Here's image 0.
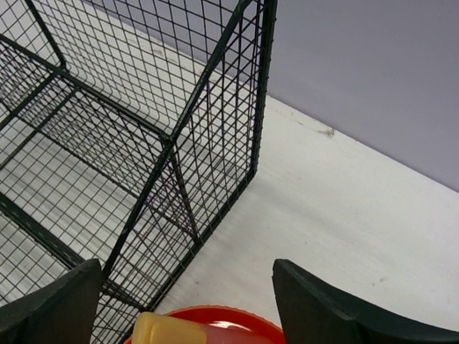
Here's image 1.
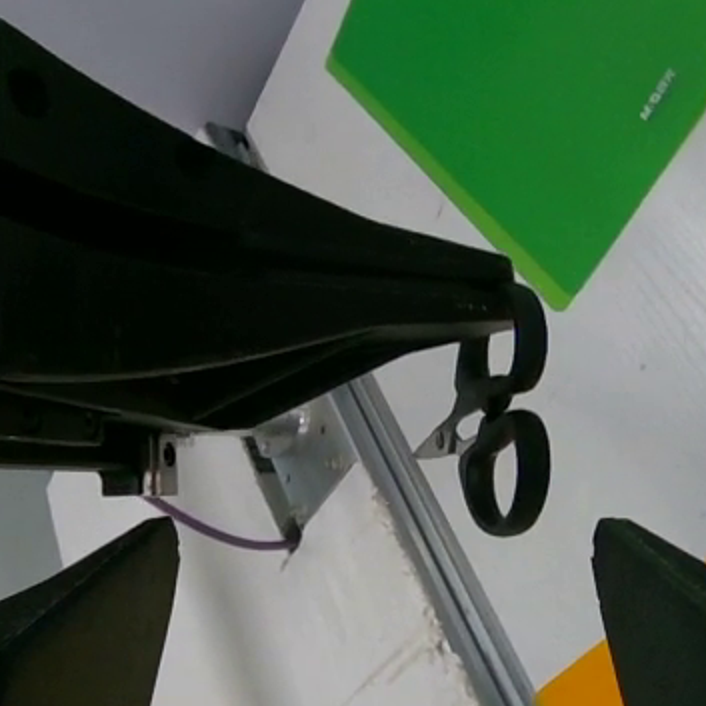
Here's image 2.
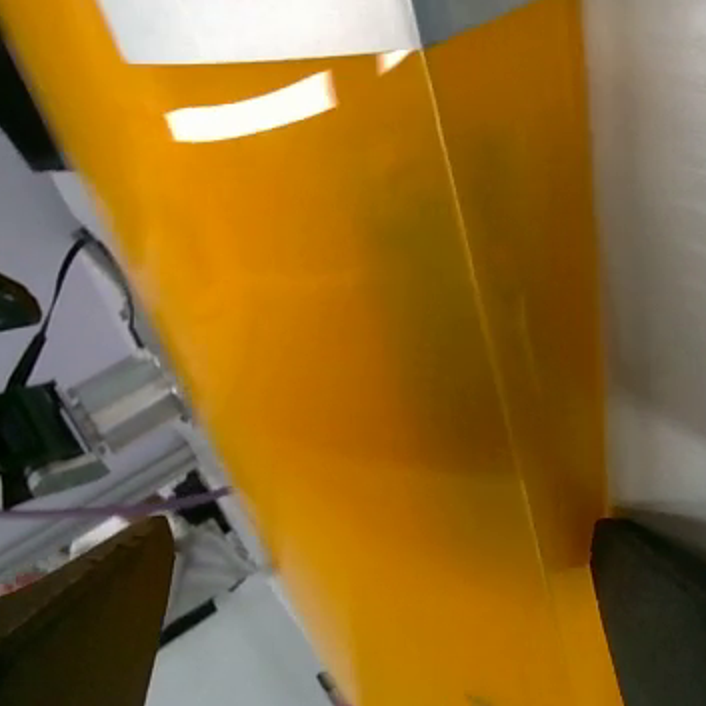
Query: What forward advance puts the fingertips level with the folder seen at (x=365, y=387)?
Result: Approx. 14 mm
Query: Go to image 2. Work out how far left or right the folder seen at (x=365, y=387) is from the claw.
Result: 3 mm left
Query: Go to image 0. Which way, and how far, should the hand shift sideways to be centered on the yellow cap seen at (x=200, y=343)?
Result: 7 mm right
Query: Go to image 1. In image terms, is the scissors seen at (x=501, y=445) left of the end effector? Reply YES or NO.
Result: NO
